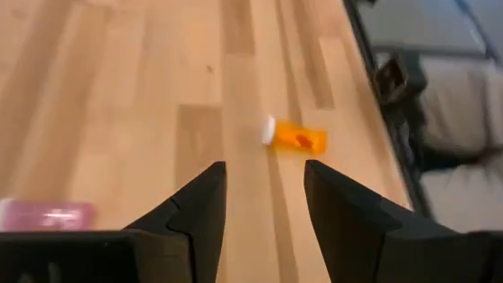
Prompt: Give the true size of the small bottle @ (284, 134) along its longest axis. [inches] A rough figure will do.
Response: 3 in

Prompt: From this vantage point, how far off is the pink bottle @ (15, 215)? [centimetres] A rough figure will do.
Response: 22 cm

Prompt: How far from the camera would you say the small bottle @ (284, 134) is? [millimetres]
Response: 303 mm

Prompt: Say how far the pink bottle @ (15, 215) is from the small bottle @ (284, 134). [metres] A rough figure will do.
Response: 0.24 m

